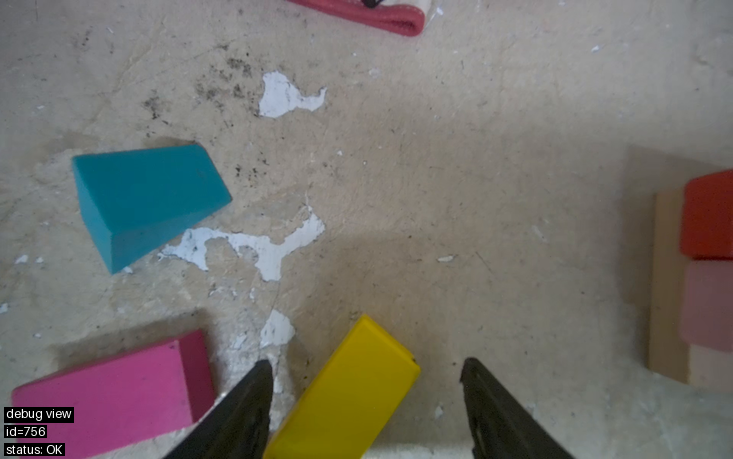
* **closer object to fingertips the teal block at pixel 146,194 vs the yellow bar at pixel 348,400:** The yellow bar.
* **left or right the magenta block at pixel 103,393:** Left.
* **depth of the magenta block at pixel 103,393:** 91 millimeters.
